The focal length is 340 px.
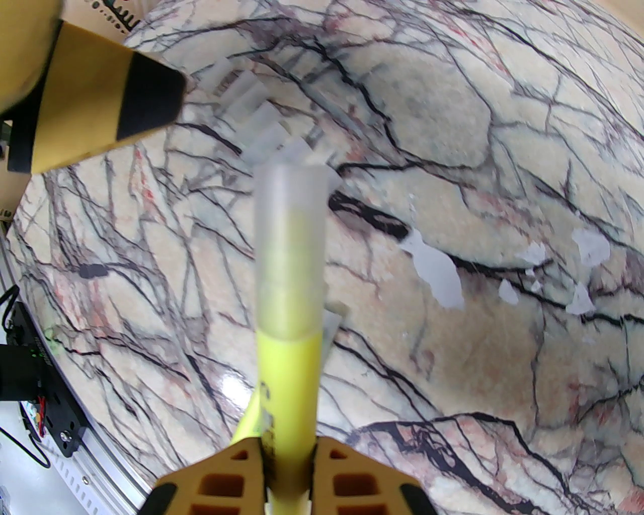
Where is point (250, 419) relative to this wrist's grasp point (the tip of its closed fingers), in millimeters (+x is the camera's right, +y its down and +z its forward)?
(-25, 44, 93)

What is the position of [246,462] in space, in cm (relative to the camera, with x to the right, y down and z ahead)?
(-1.0, 4.9, 7.0)

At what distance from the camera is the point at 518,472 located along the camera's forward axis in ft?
0.43

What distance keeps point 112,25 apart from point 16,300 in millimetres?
454

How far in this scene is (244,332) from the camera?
0.688 ft

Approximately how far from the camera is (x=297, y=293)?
0.07 metres

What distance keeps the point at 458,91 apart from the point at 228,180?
18.1cm

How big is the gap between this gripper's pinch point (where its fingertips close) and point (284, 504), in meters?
0.03

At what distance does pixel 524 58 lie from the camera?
0.583 feet

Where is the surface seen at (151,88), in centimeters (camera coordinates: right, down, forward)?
(-4.0, -4.9, 8.1)

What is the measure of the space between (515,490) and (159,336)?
27.0 cm

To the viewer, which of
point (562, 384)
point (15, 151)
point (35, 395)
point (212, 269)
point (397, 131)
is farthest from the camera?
point (35, 395)

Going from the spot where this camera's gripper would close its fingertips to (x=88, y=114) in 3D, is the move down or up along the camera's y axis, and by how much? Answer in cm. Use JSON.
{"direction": "up", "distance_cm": 9.3}

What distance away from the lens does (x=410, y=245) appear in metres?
0.19

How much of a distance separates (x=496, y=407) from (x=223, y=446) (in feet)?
0.57

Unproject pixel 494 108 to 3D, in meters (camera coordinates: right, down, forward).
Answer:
(0.142, -0.106, 0.182)

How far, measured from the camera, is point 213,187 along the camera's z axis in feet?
0.79

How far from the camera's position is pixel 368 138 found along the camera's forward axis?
0.21 meters

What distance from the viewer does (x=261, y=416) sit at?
7.7 centimetres

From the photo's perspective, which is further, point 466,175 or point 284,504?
point 466,175

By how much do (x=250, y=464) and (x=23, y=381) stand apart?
0.31 metres

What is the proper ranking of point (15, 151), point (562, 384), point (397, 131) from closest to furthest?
point (15, 151), point (562, 384), point (397, 131)

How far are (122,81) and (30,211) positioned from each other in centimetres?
41.1

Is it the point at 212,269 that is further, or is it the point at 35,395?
the point at 35,395

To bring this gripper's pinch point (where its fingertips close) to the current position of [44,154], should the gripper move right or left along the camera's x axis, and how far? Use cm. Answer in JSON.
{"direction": "left", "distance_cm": 8.1}

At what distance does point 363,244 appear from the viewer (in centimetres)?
19.6
